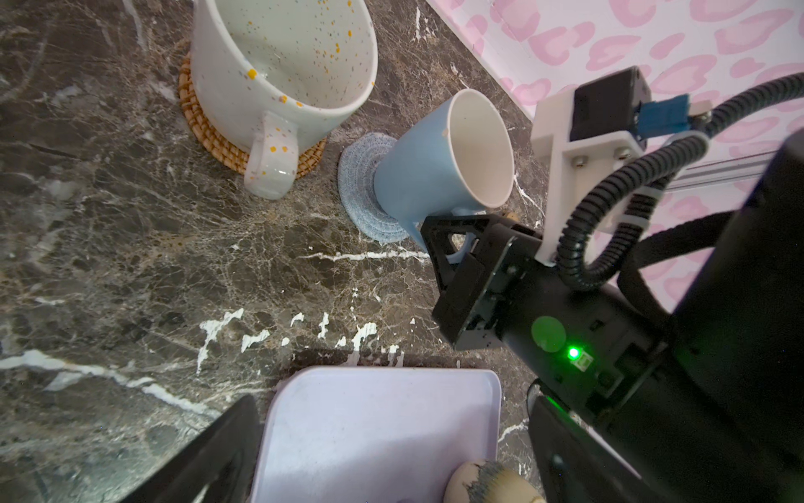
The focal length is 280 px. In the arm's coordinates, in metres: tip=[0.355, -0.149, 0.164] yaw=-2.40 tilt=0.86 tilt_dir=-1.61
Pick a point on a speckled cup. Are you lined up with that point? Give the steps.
Speckled cup: at (283, 58)
Spot straight below the gripper: (259, 341)
Gap right in the picture ≈ 0.003 m
Gap up in the picture ≈ 0.200 m
Picture right, in the arm's axes = (cos(yaw), sin(yaw)) = (cos(-2.40), sin(-2.40)) = (-0.737, -0.675)
Picture up, in the arm's axes = (-sin(yaw), cos(yaw)) = (0.675, -0.737)
Move = gap right * picture right + gap up * picture up = 0.003 * (-0.737, -0.675) + 0.200 * (0.675, -0.737) = (0.133, -0.149) m
Goal = tip + move = (0.355, -0.149) + (0.133, -0.149) = (0.488, -0.298) m
Distance to move = sqrt(0.133^2 + (-0.149)^2) = 0.200 m
Lined up (within 0.02 m)? 0.200 >= 0.02, so no
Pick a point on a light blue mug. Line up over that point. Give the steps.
Light blue mug: at (445, 172)
Spot straight below the gripper: (259, 341)
Gap right in the picture ≈ 0.084 m
Gap up in the picture ≈ 0.110 m
Picture right, in the arm's axes = (cos(yaw), sin(yaw)) = (cos(-2.40), sin(-2.40)) = (-0.737, -0.675)
Picture up, in the arm's axes = (-sin(yaw), cos(yaw)) = (0.675, -0.737)
Move = gap right * picture right + gap up * picture up = 0.084 * (-0.737, -0.675) + 0.110 * (0.675, -0.737) = (0.012, -0.138) m
Goal = tip + move = (0.355, -0.149) + (0.012, -0.138) = (0.367, -0.287) m
Distance to move = sqrt(0.012^2 + (-0.138)^2) = 0.139 m
Already lined up (within 0.02 m)? 0.139 >= 0.02, so no
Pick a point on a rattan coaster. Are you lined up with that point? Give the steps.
Rattan coaster: at (216, 143)
Spot straight below the gripper: (259, 341)
Gap right in the picture ≈ -0.035 m
Gap up in the picture ≈ 0.132 m
Picture right, in the arm's axes = (cos(yaw), sin(yaw)) = (cos(-2.40), sin(-2.40)) = (-0.737, -0.675)
Picture up, in the arm's axes = (-sin(yaw), cos(yaw)) = (0.675, -0.737)
Move = gap right * picture right + gap up * picture up = -0.035 * (-0.737, -0.675) + 0.132 * (0.675, -0.737) = (0.115, -0.074) m
Goal = tip + move = (0.355, -0.149) + (0.115, -0.074) = (0.470, -0.223) m
Distance to move = sqrt(0.115^2 + (-0.074)^2) = 0.137 m
Lined up (within 0.02 m)? 0.137 >= 0.02, so no
